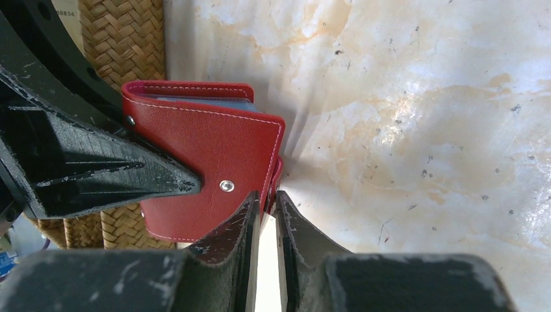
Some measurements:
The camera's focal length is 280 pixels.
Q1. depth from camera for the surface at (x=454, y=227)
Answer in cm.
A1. 12.7

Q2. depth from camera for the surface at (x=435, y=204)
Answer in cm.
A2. 13.0

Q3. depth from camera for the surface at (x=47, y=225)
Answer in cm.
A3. 31.9

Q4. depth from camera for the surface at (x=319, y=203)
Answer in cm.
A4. 16.7

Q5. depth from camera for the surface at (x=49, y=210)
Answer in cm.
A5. 14.2

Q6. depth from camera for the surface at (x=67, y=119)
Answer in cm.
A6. 12.1

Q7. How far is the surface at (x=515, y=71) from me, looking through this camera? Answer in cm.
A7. 10.5

